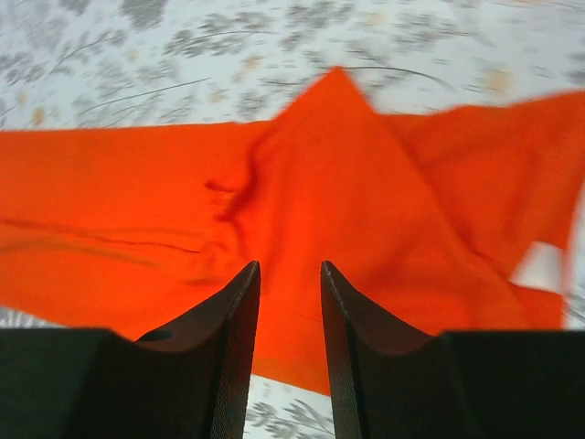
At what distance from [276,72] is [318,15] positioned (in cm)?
5.1

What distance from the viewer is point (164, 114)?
12.58 inches

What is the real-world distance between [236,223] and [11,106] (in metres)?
0.34

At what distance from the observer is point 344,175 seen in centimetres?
24.4

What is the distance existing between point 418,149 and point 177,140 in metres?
0.20

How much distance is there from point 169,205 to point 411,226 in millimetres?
199

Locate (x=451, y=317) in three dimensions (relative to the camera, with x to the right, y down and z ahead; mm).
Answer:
(97, 58, 219)

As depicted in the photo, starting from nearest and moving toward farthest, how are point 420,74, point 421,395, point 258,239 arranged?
point 421,395 < point 420,74 < point 258,239

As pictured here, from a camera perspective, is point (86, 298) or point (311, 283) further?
point (86, 298)

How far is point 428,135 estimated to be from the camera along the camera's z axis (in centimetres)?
22.4

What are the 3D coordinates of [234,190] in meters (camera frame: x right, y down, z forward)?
(-0.045, -0.025, 0.275)

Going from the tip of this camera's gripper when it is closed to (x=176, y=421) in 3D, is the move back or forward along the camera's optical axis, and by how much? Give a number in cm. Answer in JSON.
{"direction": "back", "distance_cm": 9.4}

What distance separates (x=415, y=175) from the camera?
0.730 ft

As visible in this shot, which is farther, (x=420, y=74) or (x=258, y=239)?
(x=258, y=239)

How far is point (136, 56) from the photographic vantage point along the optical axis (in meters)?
0.33

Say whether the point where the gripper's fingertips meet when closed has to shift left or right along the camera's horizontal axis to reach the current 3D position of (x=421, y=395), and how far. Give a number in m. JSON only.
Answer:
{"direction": "right", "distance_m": 0.016}

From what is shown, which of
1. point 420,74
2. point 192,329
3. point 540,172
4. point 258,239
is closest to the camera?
point 192,329

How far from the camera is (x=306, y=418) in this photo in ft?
0.88

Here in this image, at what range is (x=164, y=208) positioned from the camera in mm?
310

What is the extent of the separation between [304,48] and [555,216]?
0.20 metres

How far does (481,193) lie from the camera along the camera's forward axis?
0.21m

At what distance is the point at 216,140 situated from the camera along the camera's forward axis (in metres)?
0.29

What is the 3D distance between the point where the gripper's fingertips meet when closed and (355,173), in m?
0.11

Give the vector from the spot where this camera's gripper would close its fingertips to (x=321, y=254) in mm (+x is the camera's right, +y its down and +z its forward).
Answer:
(21, 2, 100)

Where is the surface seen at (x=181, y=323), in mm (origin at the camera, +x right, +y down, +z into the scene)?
(-26, 23, 84)

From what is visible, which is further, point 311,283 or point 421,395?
point 311,283

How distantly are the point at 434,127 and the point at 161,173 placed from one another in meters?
0.22
